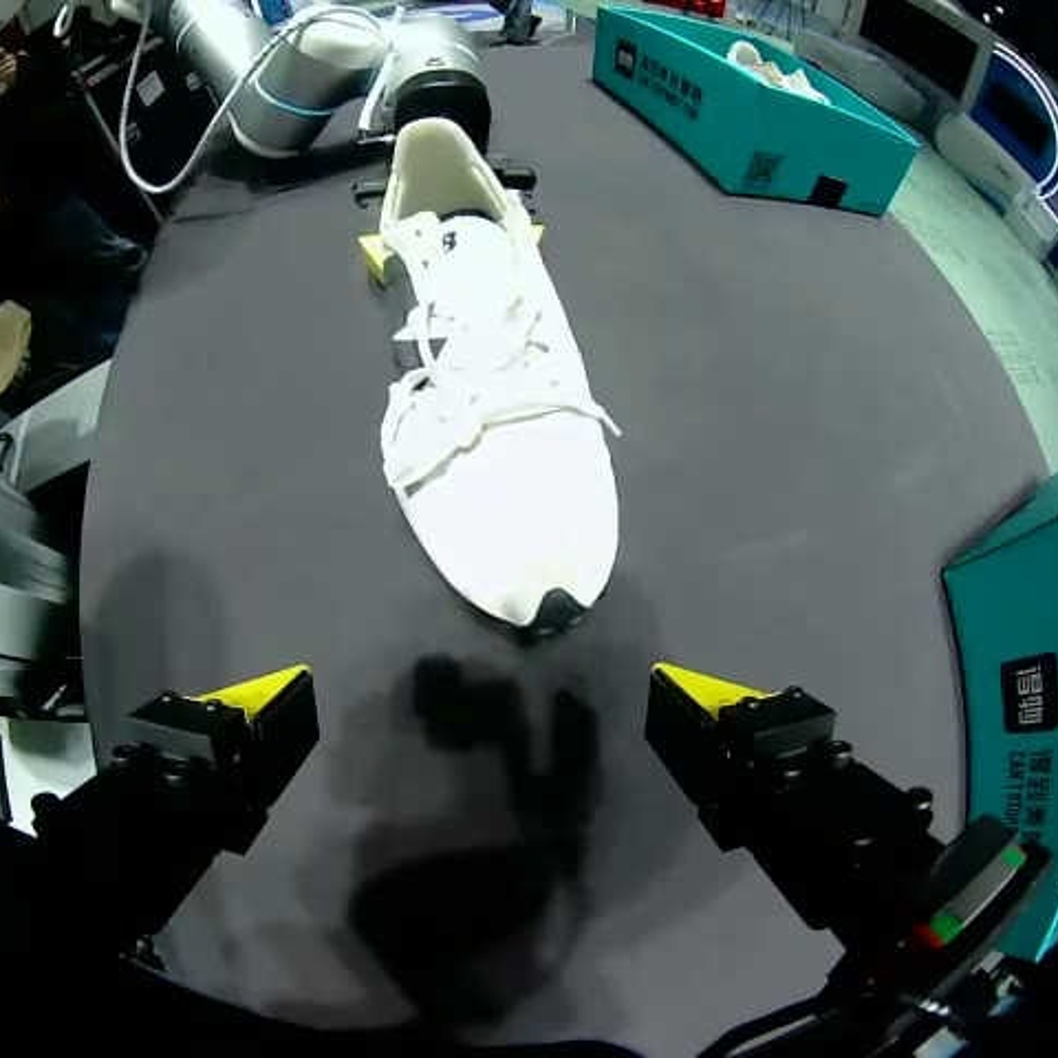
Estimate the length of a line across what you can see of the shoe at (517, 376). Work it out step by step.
Real size ≈ 8.6 cm
Endpoints: (399, 378), (584, 376)
Size in the image = √((584 - 399)² + (378 - 376)²) = 185 px
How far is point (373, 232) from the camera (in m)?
0.271
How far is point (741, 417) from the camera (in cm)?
26.1
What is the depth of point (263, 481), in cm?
26.5
